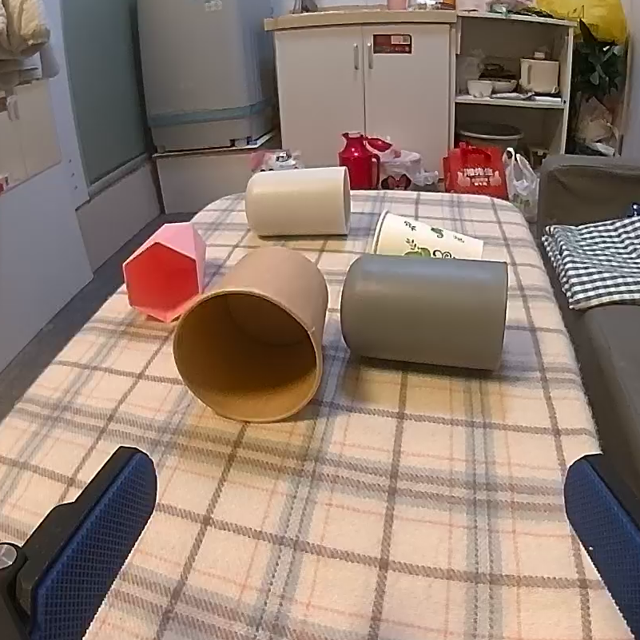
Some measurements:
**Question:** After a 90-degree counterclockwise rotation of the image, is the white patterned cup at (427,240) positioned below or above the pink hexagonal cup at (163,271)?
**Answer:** above

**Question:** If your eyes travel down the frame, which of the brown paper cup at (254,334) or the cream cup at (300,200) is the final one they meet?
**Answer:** the brown paper cup

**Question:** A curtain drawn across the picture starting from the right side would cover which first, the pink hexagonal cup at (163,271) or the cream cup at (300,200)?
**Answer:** the cream cup

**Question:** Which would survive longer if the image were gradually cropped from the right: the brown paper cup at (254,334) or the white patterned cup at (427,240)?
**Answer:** the brown paper cup

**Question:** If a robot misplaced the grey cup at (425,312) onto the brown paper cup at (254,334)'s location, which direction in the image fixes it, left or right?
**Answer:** right

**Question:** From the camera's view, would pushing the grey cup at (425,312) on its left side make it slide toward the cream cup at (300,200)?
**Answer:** no

